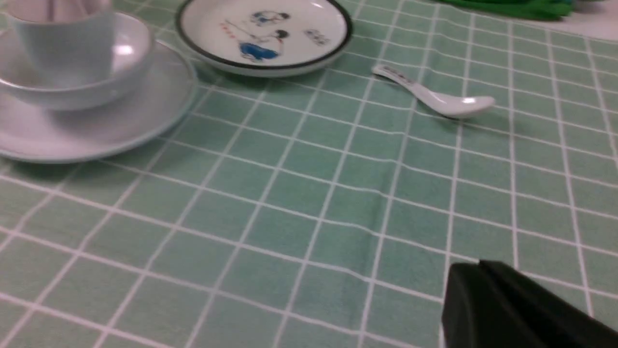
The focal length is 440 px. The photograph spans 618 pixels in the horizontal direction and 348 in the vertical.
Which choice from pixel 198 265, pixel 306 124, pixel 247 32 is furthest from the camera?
pixel 247 32

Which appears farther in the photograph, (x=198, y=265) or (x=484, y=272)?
(x=198, y=265)

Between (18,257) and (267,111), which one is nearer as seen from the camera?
(18,257)

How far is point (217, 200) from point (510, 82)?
0.347 meters

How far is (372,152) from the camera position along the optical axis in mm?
389

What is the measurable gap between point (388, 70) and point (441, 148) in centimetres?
11.2

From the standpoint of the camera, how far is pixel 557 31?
1.876 ft

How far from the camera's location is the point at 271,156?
0.373 meters

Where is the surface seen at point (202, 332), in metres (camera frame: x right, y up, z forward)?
(-0.070, -0.091, 0.265)

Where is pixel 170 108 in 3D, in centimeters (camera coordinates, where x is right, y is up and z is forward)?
(-12.7, 6.3, 37.8)

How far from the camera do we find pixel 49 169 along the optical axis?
0.339 m

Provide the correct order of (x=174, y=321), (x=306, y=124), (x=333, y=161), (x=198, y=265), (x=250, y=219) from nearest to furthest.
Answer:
(x=174, y=321) < (x=198, y=265) < (x=250, y=219) < (x=333, y=161) < (x=306, y=124)

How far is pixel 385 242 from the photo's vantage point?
0.324 metres

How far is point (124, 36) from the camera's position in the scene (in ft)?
1.330

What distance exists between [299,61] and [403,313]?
0.930 ft

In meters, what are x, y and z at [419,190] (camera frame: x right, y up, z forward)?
(0.085, -0.007, 0.363)

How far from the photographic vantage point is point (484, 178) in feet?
1.249

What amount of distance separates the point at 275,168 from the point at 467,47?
30.6 centimetres

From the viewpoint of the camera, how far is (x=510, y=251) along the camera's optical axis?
1.085 ft

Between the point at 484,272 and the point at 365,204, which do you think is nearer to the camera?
the point at 484,272

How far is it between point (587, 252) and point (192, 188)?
0.308 m

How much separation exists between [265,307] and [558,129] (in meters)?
0.341

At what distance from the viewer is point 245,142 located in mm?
381
